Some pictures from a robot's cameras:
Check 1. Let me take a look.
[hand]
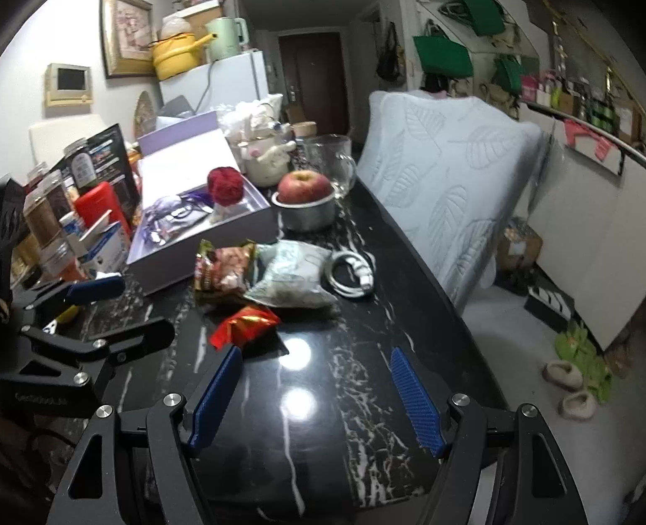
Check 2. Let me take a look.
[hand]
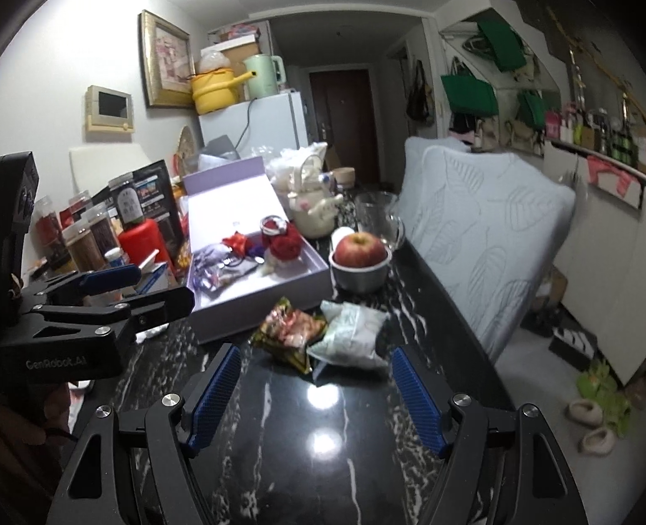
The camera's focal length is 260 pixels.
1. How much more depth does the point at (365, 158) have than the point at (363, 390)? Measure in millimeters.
3560 mm.
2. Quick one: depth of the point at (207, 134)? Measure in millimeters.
1056 mm.
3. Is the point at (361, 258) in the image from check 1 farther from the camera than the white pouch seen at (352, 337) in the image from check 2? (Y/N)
Y.
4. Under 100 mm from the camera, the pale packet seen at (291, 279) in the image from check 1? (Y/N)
N.
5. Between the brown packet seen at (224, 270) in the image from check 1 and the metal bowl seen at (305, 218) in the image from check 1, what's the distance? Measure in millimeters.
142 mm.
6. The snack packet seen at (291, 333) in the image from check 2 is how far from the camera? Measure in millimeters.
285 mm.
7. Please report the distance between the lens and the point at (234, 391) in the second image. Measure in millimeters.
263 mm.
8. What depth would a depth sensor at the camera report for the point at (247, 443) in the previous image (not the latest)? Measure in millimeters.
157 mm.
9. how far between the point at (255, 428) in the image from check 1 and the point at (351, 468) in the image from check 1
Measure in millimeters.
81 mm.
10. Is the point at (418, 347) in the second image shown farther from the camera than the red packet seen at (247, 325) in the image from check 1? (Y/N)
Y.
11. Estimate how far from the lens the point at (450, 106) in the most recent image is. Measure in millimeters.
1473 mm.
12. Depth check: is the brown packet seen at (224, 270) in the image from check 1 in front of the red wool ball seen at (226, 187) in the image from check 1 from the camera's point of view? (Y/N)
Y.
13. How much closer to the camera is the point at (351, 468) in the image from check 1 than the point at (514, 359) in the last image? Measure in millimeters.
811 mm.
